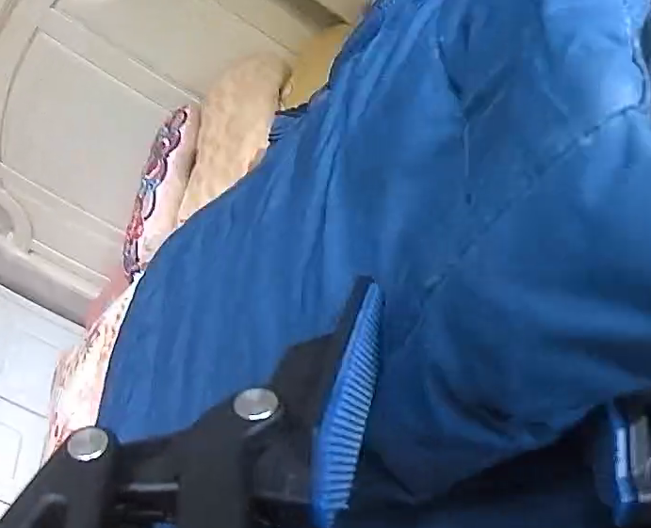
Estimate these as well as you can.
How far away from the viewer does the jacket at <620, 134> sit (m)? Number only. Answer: 0.066
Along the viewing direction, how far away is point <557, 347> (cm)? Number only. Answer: 7.8
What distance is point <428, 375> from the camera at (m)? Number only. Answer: 0.098
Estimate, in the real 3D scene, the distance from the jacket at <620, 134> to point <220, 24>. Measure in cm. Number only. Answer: 112.2
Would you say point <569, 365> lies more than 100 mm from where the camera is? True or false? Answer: False
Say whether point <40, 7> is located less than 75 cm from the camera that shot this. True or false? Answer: False
